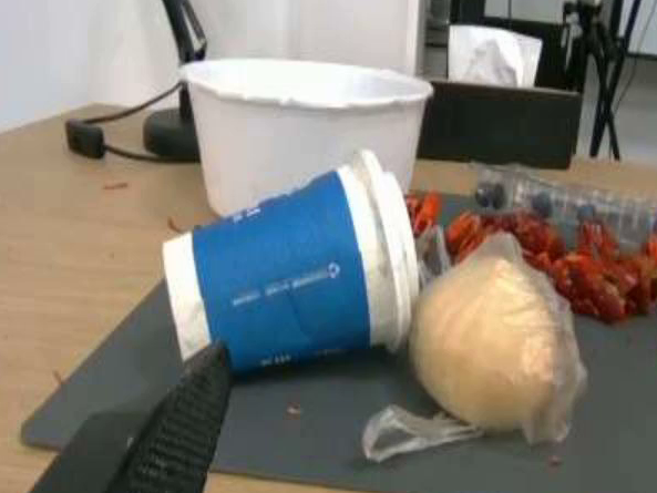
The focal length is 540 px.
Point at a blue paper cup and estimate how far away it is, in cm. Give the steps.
Position in the image: (305, 274)
Edges: (167, 287), (414, 244)
Size in the image = sqrt((414 - 167)**2 + (287 - 244)**2) = 251 px
True size ~ 12.6 cm
Distance from the camera = focal length * true size / size in the image = 540 * 12.6 / 251 = 27.1 cm
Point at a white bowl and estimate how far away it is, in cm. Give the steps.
Position in the image: (279, 122)
Edges: (199, 140), (423, 106)
Size in the image = sqrt((423 - 199)**2 + (140 - 106)**2) = 227 px
True size ~ 18.7 cm
Distance from the camera = focal length * true size / size in the image = 540 * 18.7 / 227 = 44.5 cm
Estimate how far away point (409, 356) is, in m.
0.323
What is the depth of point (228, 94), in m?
0.404
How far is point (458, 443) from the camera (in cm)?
26.3
